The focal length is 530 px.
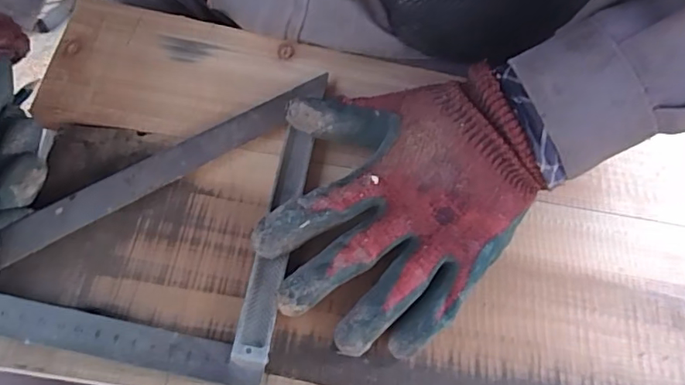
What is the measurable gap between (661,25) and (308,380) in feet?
0.84

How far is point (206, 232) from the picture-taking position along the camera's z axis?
0.31 m

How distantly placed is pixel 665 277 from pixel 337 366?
214 mm

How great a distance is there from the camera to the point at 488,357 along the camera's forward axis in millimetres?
305

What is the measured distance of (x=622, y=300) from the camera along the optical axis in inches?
13.08

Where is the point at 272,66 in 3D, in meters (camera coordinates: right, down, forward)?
(-0.050, -0.090, 0.373)

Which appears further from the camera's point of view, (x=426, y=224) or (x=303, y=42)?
(x=303, y=42)

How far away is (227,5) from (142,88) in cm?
8.4

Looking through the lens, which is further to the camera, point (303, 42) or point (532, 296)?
point (303, 42)

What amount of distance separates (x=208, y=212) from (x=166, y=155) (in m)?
0.04

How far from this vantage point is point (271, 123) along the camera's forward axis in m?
0.34

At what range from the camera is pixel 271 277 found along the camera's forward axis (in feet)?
0.98

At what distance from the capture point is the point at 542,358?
30.9 centimetres

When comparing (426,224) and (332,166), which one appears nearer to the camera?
(426,224)

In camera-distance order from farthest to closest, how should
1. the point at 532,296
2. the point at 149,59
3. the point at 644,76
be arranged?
the point at 149,59
the point at 532,296
the point at 644,76

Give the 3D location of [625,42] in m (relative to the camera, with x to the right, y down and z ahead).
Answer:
(0.148, -0.078, 0.289)

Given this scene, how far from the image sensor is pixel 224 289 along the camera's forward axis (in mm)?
298

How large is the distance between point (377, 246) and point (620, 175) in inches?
7.70

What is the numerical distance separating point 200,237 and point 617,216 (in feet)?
0.88

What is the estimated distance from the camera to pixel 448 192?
299 millimetres

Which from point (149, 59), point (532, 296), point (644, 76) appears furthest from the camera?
point (149, 59)

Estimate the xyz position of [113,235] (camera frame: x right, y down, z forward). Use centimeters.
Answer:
(-13.6, 2.5, 30.3)

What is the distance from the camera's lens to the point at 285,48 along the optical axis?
38.0 centimetres
